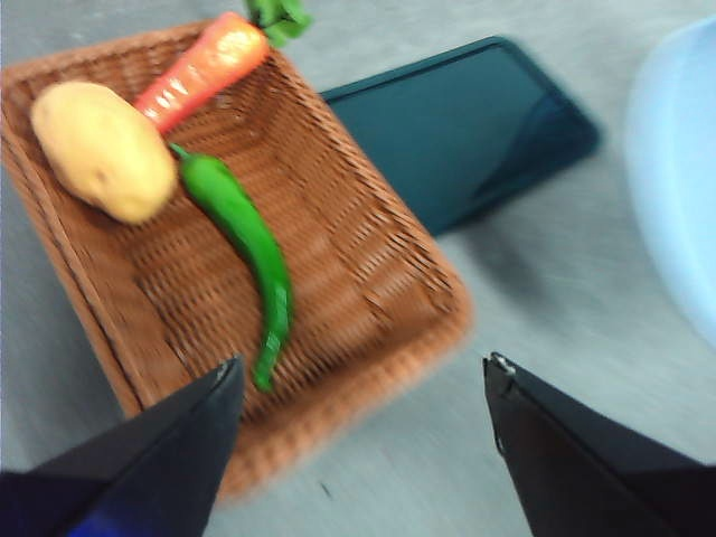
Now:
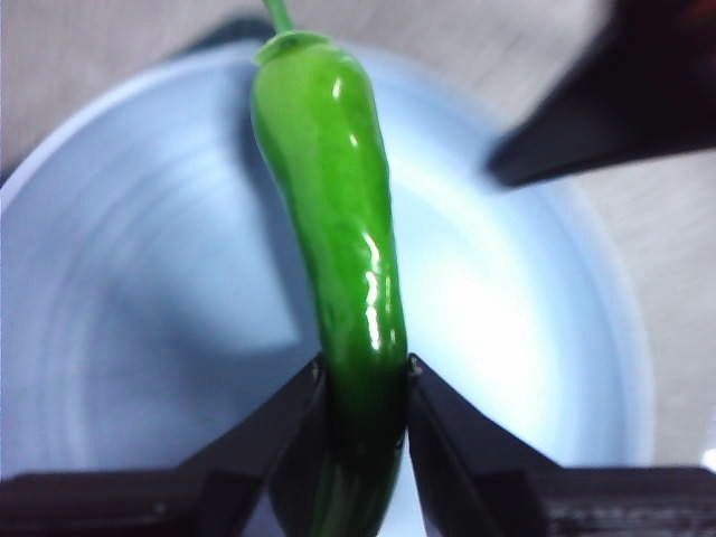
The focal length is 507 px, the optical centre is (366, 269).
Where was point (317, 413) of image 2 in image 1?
on the gripper
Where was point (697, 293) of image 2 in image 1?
out of view
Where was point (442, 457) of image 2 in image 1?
on the gripper
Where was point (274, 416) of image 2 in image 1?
on the gripper
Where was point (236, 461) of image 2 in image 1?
on the gripper
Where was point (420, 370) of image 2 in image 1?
on the gripper
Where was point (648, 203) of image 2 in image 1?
out of view
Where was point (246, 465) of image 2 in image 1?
on the gripper
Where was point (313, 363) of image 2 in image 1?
on the gripper
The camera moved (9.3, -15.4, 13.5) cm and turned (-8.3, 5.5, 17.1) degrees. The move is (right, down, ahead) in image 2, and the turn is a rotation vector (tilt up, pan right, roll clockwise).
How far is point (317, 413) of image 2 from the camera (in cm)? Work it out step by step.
In image 1: it moves with the camera, so can't triangulate
Depth: about 11.1 cm
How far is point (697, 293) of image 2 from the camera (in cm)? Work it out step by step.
In image 1: out of view, so can't triangulate
Depth: about 33.8 cm
